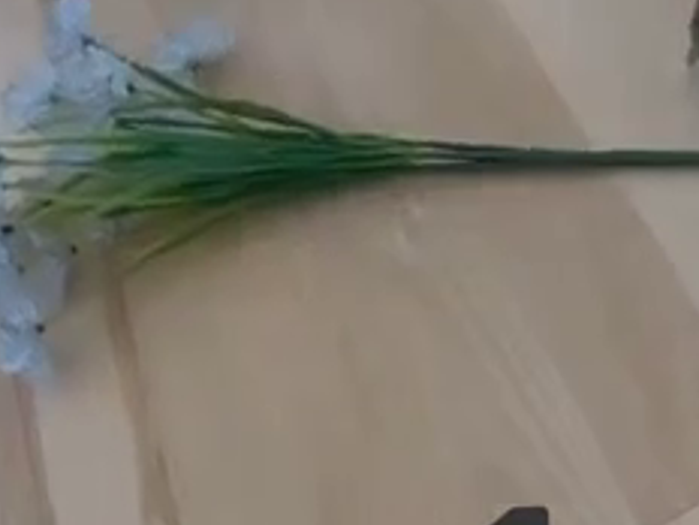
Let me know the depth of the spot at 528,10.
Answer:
Looks like 39.1 cm.
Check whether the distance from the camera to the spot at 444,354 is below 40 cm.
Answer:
yes
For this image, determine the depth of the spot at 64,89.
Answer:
Looks like 44.4 cm.
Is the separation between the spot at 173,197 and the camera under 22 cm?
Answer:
no
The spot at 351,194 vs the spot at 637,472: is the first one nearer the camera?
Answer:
no
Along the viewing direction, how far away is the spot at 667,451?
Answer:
Estimated at 26.8 cm.
